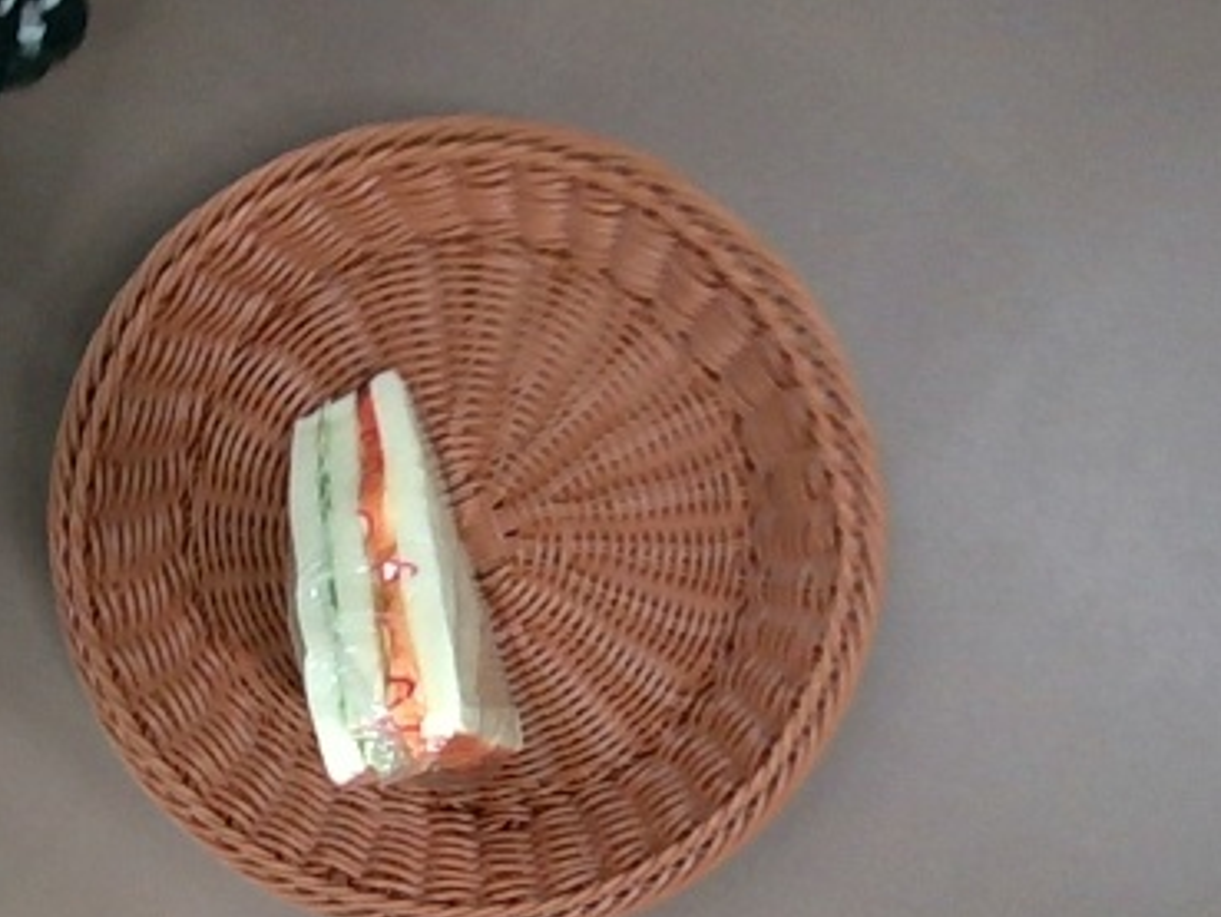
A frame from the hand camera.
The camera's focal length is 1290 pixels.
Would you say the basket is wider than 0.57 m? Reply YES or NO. NO
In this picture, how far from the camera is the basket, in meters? about 0.465 m
